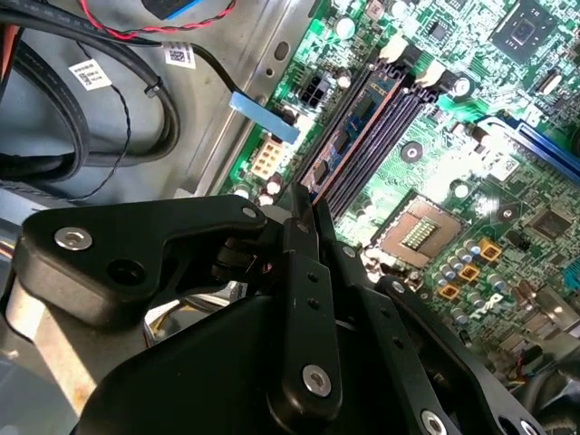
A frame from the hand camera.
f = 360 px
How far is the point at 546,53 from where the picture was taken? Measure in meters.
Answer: 0.171 m.
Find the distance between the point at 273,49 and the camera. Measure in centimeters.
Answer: 17.9 cm.
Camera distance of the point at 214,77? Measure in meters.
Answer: 0.188 m.
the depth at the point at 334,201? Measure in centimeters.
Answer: 20.3 cm.
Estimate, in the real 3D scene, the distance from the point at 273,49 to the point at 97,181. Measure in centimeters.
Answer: 12.9 cm.
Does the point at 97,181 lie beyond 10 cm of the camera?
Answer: Yep.
